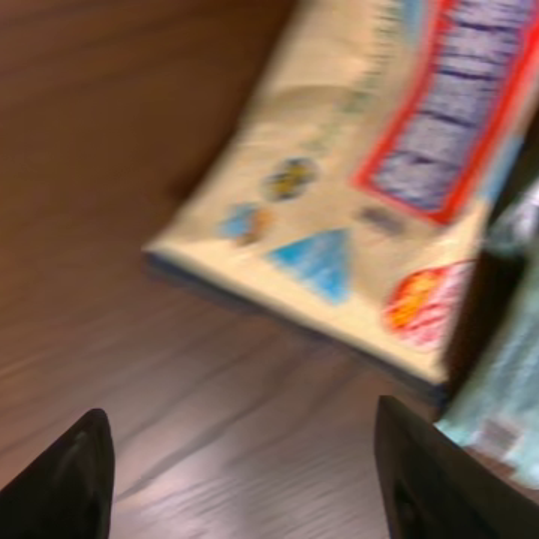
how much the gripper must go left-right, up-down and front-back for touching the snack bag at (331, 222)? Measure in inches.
Approximately 1.4 in right, 0.4 in up and 4.0 in forward.
